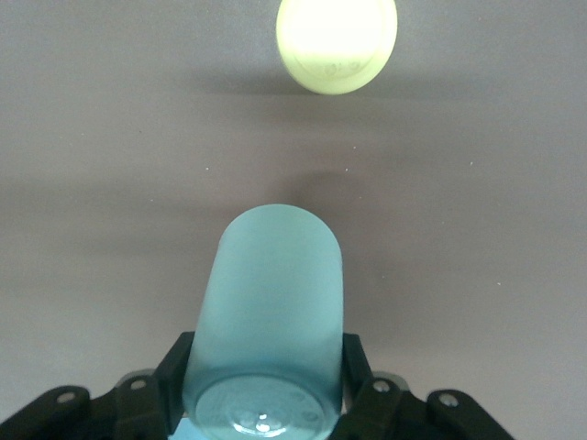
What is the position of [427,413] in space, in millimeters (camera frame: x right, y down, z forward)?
(40, 58, 106)

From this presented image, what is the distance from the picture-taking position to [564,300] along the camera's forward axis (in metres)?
0.31

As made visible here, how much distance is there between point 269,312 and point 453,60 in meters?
0.21

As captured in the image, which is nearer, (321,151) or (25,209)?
(321,151)

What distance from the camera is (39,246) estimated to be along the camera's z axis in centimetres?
32.8

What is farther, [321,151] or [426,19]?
[321,151]

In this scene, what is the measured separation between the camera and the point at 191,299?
0.34 meters

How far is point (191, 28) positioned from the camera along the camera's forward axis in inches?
9.40

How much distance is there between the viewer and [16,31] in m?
0.25

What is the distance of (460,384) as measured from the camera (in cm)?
36.9

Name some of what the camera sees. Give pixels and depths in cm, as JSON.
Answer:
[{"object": "green cup", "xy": [271, 293], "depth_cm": 13.0}]

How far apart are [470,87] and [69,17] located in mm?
280

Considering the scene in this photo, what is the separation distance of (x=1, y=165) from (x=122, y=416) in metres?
0.30

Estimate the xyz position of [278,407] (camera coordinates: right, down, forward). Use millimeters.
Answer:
(-6, 61, 116)

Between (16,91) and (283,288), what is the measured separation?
0.27 m

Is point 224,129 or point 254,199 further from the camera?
point 254,199

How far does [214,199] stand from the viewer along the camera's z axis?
0.966 feet

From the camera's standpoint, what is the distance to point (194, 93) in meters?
0.26
